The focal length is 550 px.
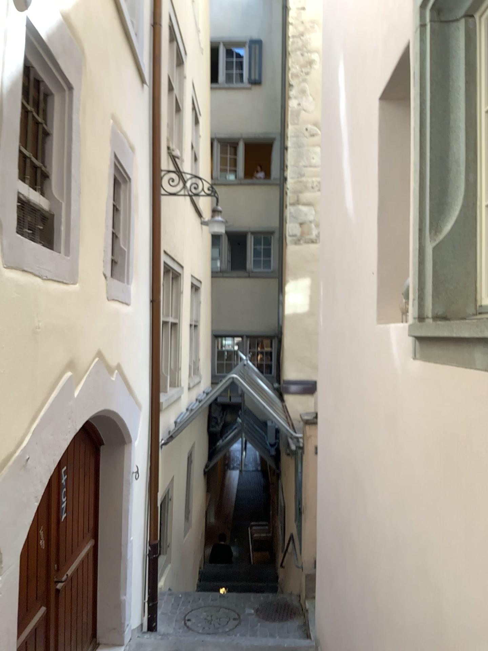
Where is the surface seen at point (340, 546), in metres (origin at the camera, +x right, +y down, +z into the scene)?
(0.67, 1.56, 3.81)

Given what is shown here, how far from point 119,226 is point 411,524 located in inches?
118

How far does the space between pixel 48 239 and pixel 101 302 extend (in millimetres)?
1025

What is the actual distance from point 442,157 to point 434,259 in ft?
1.32

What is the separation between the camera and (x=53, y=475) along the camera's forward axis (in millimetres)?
3416

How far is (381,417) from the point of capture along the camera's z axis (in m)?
2.73

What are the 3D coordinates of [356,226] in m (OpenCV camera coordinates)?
(0.66, -0.58, 3.26)

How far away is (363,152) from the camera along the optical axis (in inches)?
123

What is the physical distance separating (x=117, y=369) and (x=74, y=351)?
102 cm

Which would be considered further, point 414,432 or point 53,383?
point 53,383

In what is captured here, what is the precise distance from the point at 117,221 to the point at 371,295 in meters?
2.07

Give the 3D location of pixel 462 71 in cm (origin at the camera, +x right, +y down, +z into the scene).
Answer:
(85, -98, 213)

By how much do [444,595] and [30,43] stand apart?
2828 millimetres

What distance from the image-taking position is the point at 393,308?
2654 mm

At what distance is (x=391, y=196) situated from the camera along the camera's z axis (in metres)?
2.74

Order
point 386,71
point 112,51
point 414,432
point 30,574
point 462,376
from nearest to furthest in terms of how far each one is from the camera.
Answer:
point 462,376, point 414,432, point 386,71, point 30,574, point 112,51

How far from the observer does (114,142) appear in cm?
393

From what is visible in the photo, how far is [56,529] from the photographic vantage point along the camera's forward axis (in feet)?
11.9

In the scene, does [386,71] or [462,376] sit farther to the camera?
[386,71]

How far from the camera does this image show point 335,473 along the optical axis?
4.07 m

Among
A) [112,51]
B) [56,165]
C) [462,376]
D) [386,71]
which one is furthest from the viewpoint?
[112,51]

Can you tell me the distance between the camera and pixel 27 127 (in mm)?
2512

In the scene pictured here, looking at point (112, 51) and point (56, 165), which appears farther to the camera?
point (112, 51)
